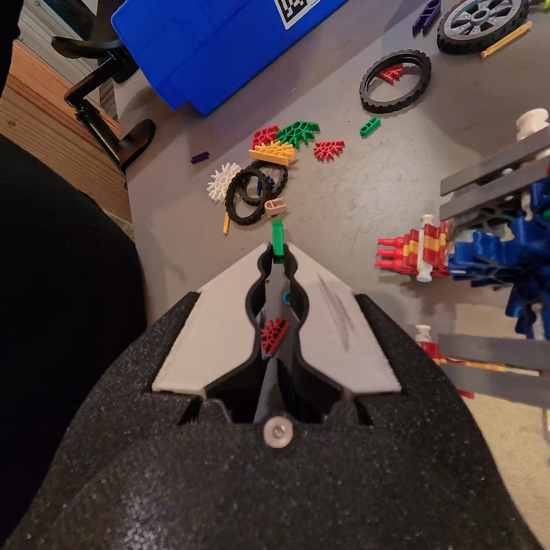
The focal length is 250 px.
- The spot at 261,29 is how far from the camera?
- Approximately 9.0 inches.
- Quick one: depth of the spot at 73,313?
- Approximately 6.9 inches.
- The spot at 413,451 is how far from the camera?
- Approximately 1.9 inches.
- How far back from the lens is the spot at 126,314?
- Approximately 8.3 inches.
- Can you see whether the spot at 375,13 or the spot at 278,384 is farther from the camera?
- The spot at 375,13.
